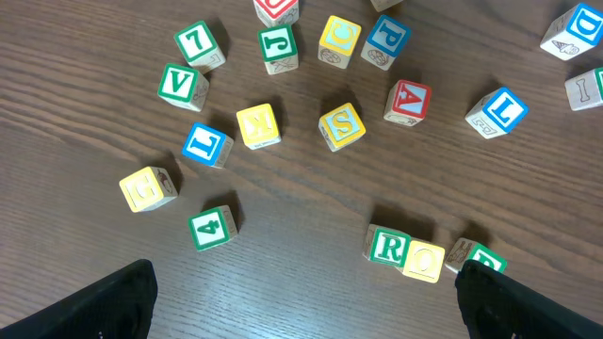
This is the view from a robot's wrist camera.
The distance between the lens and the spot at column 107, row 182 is 29cm.
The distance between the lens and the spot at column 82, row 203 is 29cm.
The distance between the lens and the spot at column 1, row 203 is 29cm.
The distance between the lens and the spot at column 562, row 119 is 29cm.
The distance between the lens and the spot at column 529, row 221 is 28cm.
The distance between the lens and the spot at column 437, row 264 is 25cm.
